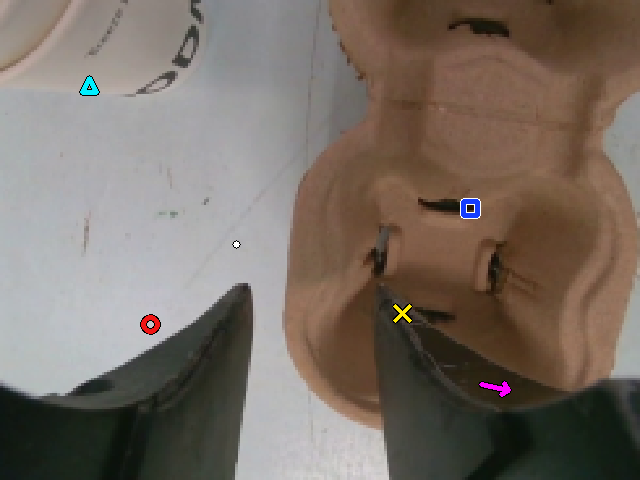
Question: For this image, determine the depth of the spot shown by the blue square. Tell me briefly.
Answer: Roughly 18.2 centimeters.

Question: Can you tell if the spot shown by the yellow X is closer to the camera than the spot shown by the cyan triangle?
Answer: Yes.

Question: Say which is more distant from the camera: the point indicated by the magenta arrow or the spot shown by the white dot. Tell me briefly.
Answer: The spot shown by the white dot.

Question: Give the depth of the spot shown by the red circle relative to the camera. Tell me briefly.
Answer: 24.7 centimeters, roughly.

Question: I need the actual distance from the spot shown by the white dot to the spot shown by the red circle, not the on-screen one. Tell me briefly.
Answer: Straight line: 6.5 centimeters.

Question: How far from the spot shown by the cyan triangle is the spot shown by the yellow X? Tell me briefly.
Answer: I get 13.1 centimeters.

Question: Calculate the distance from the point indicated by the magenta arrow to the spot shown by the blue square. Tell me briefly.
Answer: They're about 12.3 centimeters apart.

